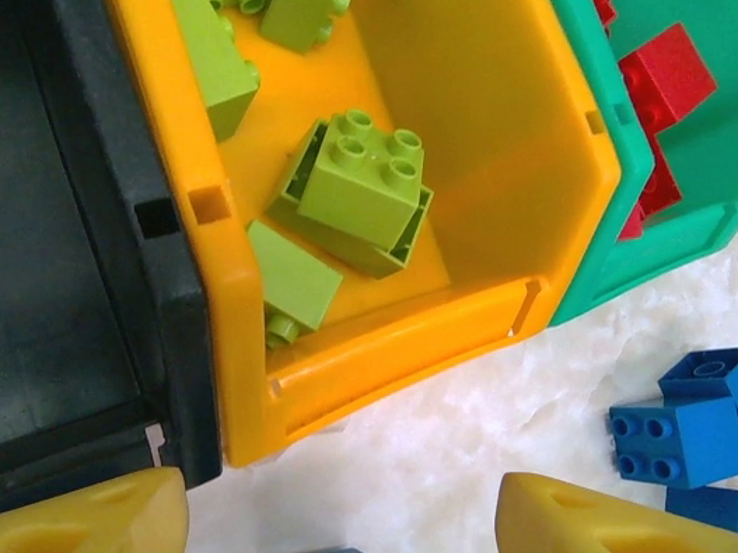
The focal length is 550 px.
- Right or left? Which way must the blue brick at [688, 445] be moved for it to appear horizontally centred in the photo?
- Left
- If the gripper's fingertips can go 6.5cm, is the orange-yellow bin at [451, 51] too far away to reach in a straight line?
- Yes
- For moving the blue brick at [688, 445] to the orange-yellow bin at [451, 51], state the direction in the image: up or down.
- Up
